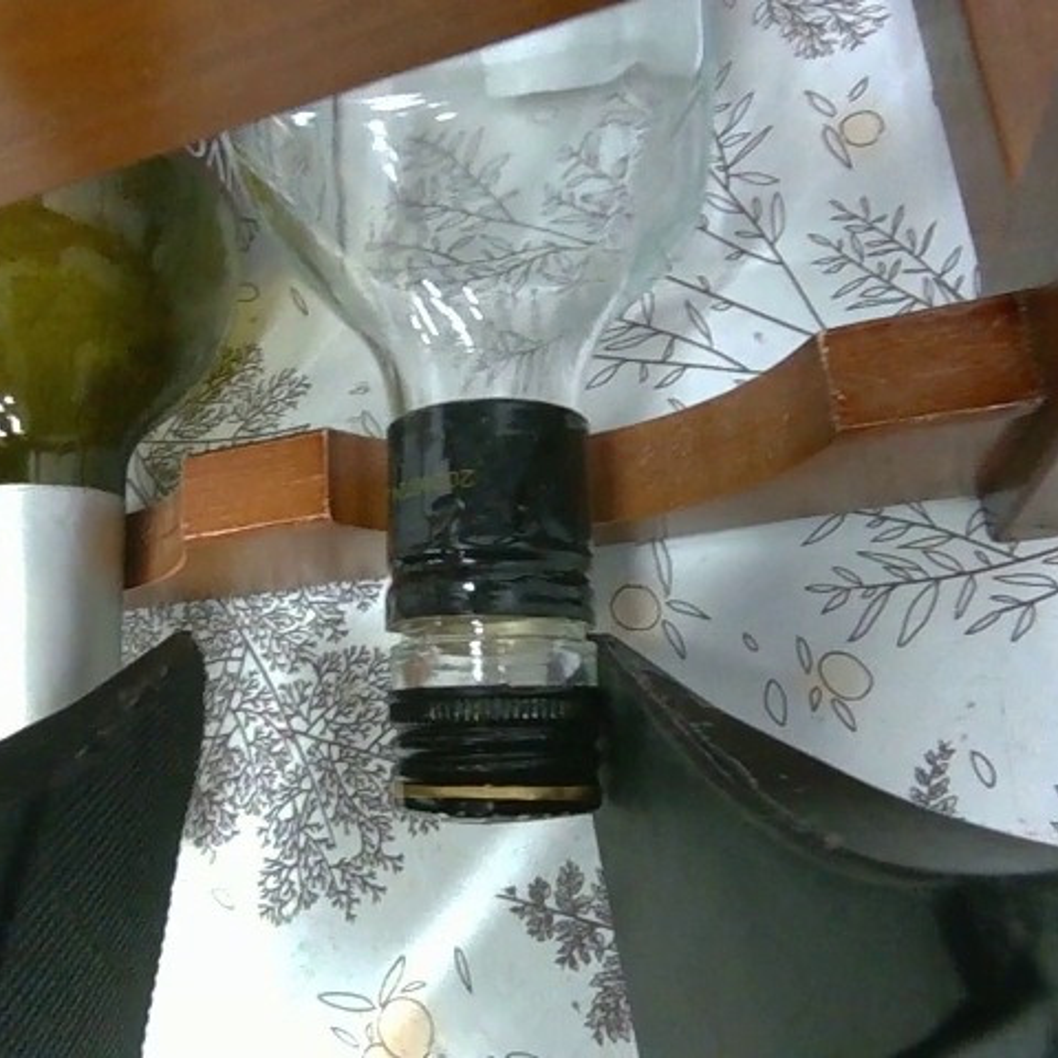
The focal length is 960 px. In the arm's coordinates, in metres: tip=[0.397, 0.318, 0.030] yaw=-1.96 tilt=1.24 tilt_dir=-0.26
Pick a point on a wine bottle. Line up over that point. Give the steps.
Wine bottle: pixel (40, 318)
Where the gripper would land: (444, 684)
Offset right in the picture ≈ -0.051 m
Offset up in the picture ≈ 0.056 m
Picture right, in the arm's axes = (cos(yaw), sin(yaw)) = (cos(-1.96), sin(-1.96)) = (-0.379, -0.925)
Picture up, in the arm's axes = (-sin(yaw), cos(yaw)) = (0.925, -0.379)
Move = offset right · picture right + offset up · picture up = -0.051 · (-0.379, -0.925) + 0.056 · (0.925, -0.379) = (0.071, 0.026) m
New position = tip + move = (0.397, 0.318) + (0.071, 0.026) = (0.468, 0.344) m
Distance to move = √(0.071² + 0.026²) = 0.076 m
Already lined up (within 0.02 m)? 0.076 ≥ 0.02, so no
